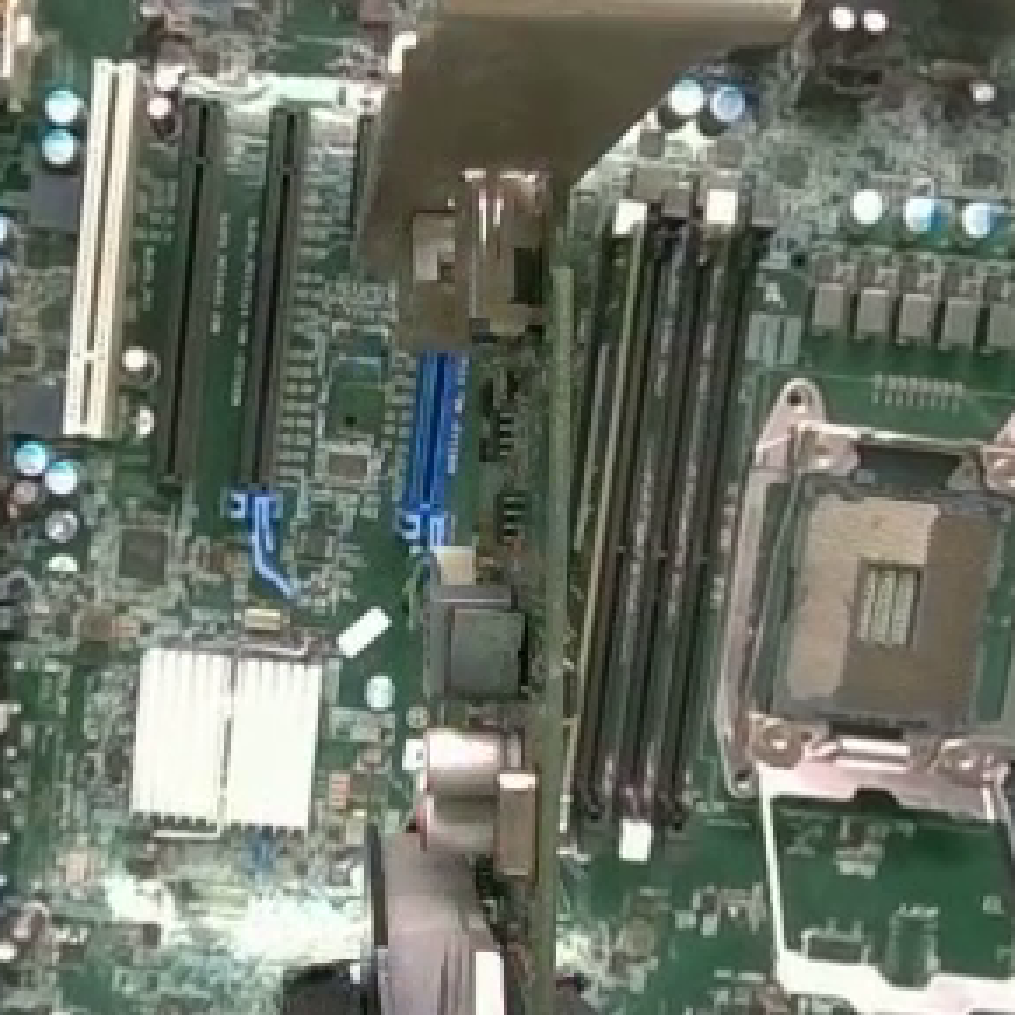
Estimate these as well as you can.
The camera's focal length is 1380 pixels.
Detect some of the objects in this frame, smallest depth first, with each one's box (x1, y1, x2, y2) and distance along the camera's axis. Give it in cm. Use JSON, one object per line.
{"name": "white expansion slot", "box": [63, 63, 144, 438], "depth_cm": 31.8}
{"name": "black memory slot", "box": [238, 108, 308, 486], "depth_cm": 32.2}
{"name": "black memory slot", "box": [158, 98, 228, 486], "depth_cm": 32.4}
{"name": "black memory slot", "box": [595, 228, 704, 816], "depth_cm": 33.0}
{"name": "black memory slot", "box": [640, 234, 752, 826], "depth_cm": 33.5}
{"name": "black memory slot", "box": [570, 228, 676, 816], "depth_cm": 33.8}

